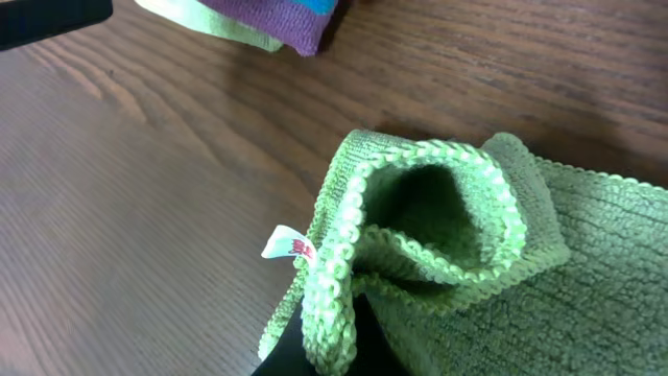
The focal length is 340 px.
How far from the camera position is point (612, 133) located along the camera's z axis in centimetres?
12.6

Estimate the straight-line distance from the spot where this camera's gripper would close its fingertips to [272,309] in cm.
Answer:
8.1

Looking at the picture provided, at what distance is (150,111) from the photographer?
0.23 metres

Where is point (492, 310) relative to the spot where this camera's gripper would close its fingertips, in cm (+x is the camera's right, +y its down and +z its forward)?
(5.6, 0.8, 2.2)

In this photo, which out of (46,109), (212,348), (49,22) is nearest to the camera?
(49,22)

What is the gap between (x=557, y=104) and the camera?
5.29 inches

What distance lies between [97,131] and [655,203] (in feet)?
1.04

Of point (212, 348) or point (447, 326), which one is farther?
point (212, 348)

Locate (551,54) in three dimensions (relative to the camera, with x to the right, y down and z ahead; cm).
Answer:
(9.2, -5.5, 13.9)

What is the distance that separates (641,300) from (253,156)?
0.563 feet

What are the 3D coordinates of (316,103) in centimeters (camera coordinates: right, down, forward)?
(-0.7, -4.4, 18.0)

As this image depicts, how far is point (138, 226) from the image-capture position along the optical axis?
0.21 meters

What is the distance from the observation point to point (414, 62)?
0.532 feet

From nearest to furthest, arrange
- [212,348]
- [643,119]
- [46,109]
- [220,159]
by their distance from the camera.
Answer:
[643,119], [212,348], [220,159], [46,109]

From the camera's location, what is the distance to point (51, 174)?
264mm

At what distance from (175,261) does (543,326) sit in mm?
182

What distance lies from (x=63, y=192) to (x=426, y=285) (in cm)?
27.9

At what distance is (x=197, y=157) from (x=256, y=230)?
64 mm

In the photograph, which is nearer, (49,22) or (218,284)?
(49,22)

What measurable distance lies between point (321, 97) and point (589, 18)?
4.71 inches

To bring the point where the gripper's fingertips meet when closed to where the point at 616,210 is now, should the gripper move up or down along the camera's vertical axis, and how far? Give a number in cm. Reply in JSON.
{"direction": "up", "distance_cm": 2.7}

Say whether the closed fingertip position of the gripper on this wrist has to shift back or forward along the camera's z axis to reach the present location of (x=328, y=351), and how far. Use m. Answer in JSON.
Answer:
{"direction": "back", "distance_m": 0.032}

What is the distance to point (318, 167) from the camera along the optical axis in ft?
0.56

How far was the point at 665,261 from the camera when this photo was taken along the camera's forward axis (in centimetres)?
10.2

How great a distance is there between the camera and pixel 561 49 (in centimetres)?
13.8

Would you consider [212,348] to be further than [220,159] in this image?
No

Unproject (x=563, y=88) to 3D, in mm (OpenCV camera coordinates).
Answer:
(93, -40, 135)
